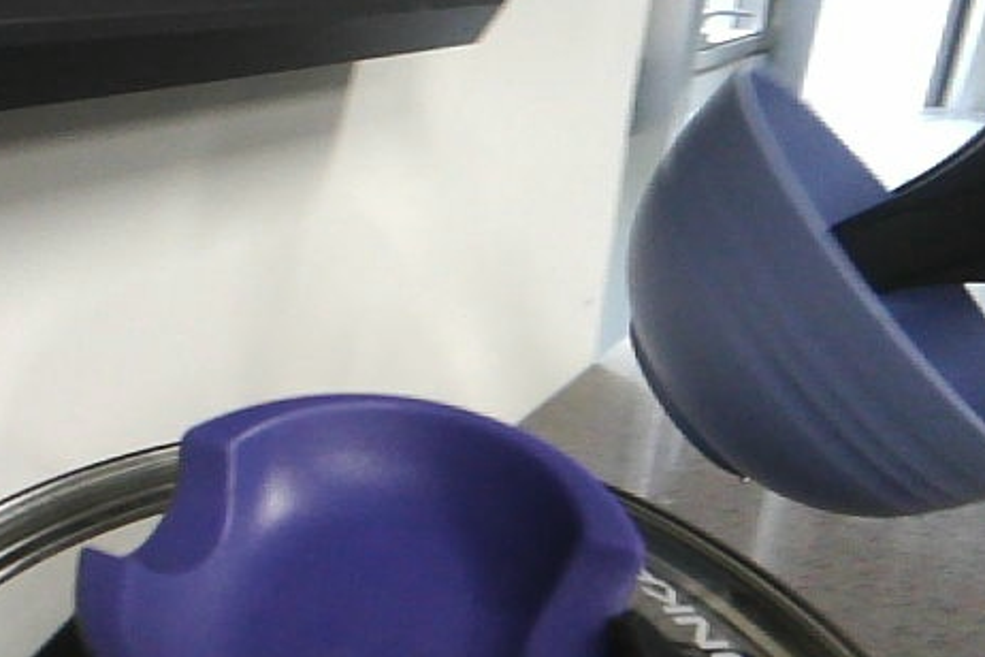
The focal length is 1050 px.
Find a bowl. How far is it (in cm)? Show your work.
Pixel: (813, 335)
Edge pixels: (664, 160), (944, 509)
Size in pixels = √((944 - 664)² + (509 - 160)²) = 447 px
Real size ≈ 12.4 cm
Depth = focal length × real size / size in pixels = 1050 × 12.4 / 447 = 29.1 cm
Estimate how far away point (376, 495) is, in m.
0.133
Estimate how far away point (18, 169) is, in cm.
35.5
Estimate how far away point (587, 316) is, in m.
0.855
